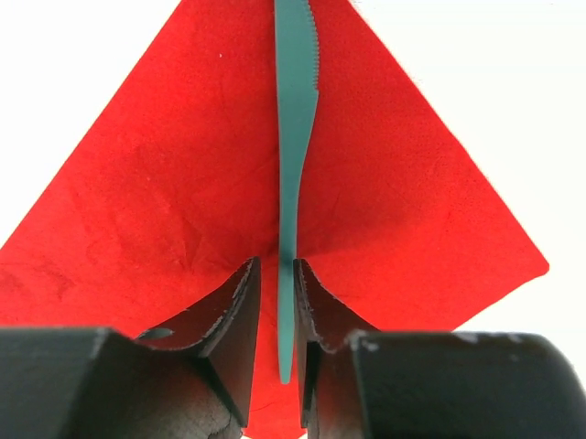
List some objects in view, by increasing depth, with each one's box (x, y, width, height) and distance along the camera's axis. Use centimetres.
1. teal plastic knife: [275, 0, 44, 384]; 11.2 cm
2. red cloth napkin: [0, 0, 548, 439]; 13.1 cm

